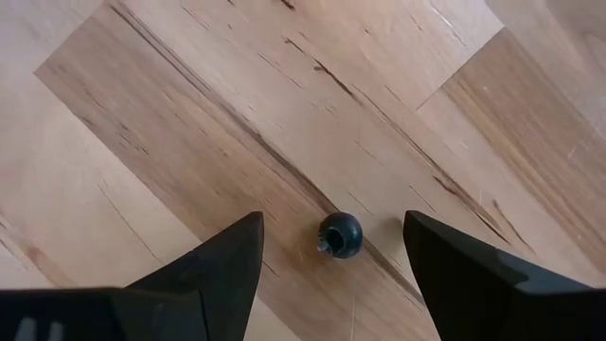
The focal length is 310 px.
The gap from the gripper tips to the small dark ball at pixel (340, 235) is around 1.0 centimetres.
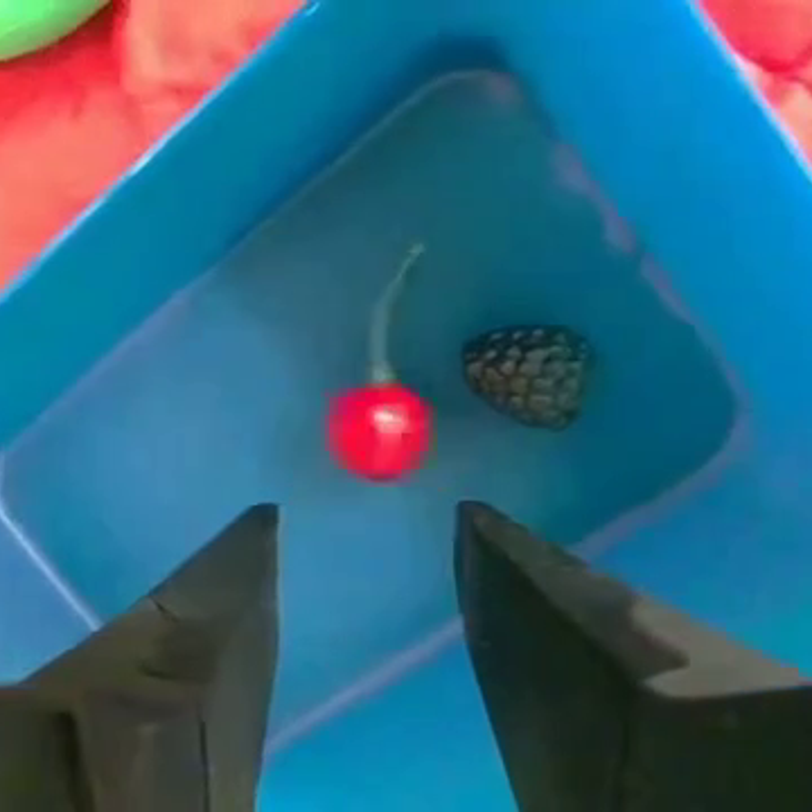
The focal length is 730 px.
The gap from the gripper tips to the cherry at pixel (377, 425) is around 5.4 centimetres.
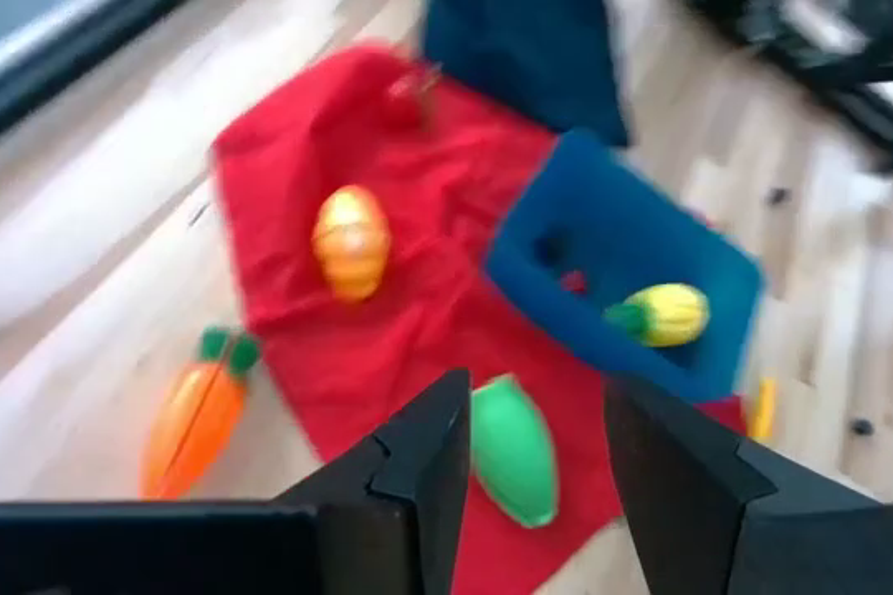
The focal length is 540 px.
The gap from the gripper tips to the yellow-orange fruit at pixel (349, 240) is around 24.6 centimetres.
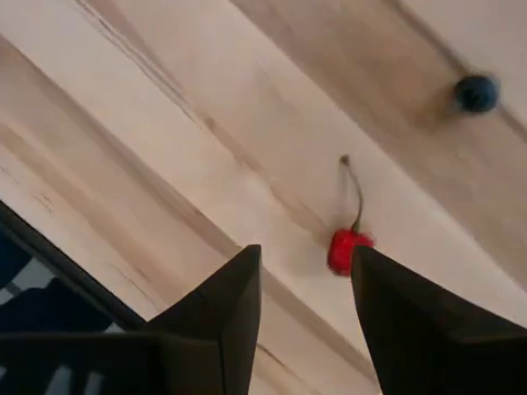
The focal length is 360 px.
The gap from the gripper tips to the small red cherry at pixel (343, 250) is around 5.9 centimetres.
